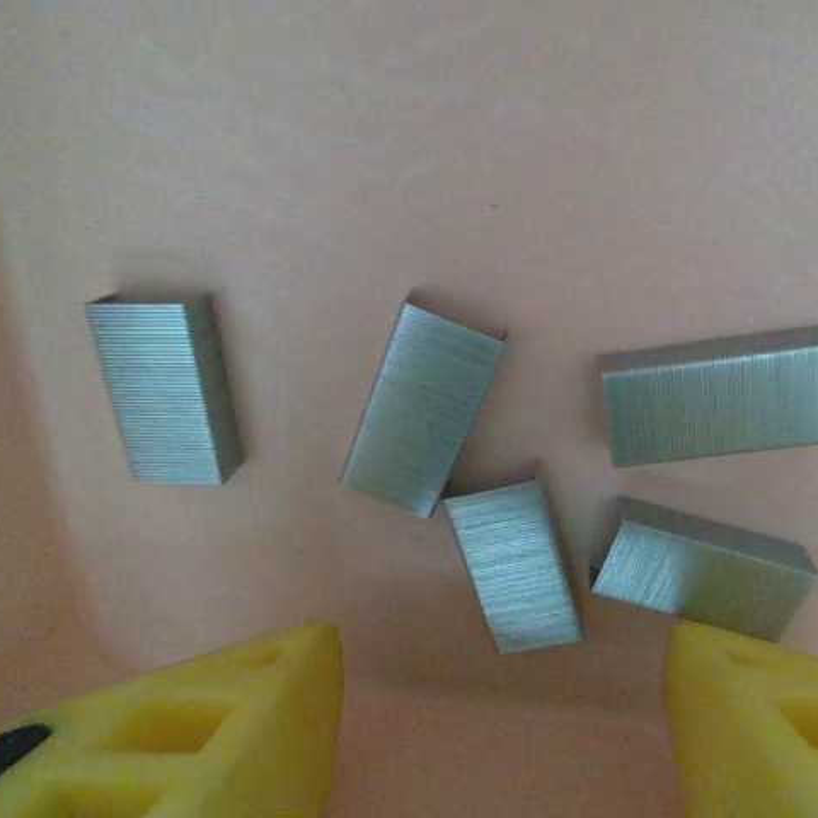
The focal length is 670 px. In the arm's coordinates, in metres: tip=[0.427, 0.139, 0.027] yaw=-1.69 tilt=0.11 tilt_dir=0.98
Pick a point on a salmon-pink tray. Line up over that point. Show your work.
Salmon-pink tray: pixel (462, 103)
Going straight down, the gripper lands at: (506, 630)
Gap right in the picture ≈ -0.004 m
Gap up in the picture ≈ 0.070 m
Picture right, in the arm's axes = (cos(yaw), sin(yaw)) = (cos(-1.69), sin(-1.69)) = (-0.119, -0.993)
Picture up, in the arm's axes = (-sin(yaw), cos(yaw)) = (0.993, -0.119)
Move = gap right · picture right + gap up · picture up = -0.004 · (-0.119, -0.993) + 0.070 · (0.993, -0.119) = (0.070, -0.004) m
Target = tip + move = (0.427, 0.139) + (0.070, -0.004) = (0.497, 0.135) m
Length of the move = √(0.070² + (-0.004)²) = 0.070 m
Lined up before moving (within 0.02 m)? 0.070 ≥ 0.02, so no
